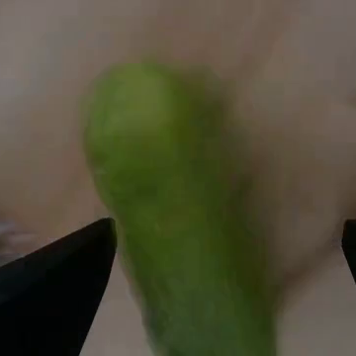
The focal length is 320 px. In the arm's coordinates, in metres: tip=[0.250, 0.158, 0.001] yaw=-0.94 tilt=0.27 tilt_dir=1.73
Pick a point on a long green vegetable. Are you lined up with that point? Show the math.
Long green vegetable: at (175, 227)
Where the gripper would land: (238, 231)
Error right in the picture ≈ -0.022 m
Error up in the picture ≈ 0.002 m
Picture right, in the arm's axes = (cos(yaw), sin(yaw)) = (cos(-0.94), sin(-0.94)) = (0.590, -0.808)
Picture up, in the arm's axes = (-sin(yaw), cos(yaw)) = (0.808, 0.590)
Move = error right · picture right + error up · picture up = -0.022 · (0.590, -0.808) + 0.002 · (0.808, 0.590) = (-0.011, 0.019) m
Goal = tip + move = (0.250, 0.158) + (-0.011, 0.019) = (0.239, 0.177) m
Distance to move = √((-0.011)² + 0.019²) = 0.022 m
Lined up (within 0.02 m)? 0.022 ≥ 0.02, so no
